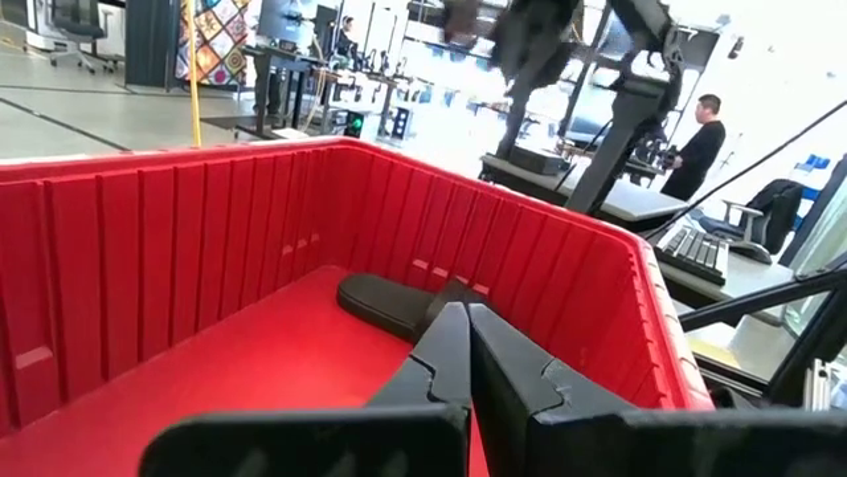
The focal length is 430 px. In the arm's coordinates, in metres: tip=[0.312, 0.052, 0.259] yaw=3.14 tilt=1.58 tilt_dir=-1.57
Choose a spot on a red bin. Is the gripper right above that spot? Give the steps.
Red bin: at (180, 252)
Spot straight below the gripper: below the image
Offset right in the image ≈ -0.197 m
Offset up in the image ≈ 0.251 m
Image right, in the arm's axes = (cos(yaw), sin(yaw)) = (cos(3.14), sin(3.14)) = (-1.000, 0.002)
Image up, in the arm's axes = (-sin(yaw), cos(yaw)) = (-0.002, -1.000)
Move = offset right × image right + offset up × image up = -0.197 × (-1.000, 0.002) + 0.251 × (-0.002, -1.000) = (0.196, -0.251) m
Target = tip + move = (0.312, 0.052) + (0.196, -0.251) = (0.508, -0.199) m
Length of the move = √(0.196² + (-0.251)²) = 0.318 m
Lined up (within 0.02 m)? 0.318 ≥ 0.02, so no
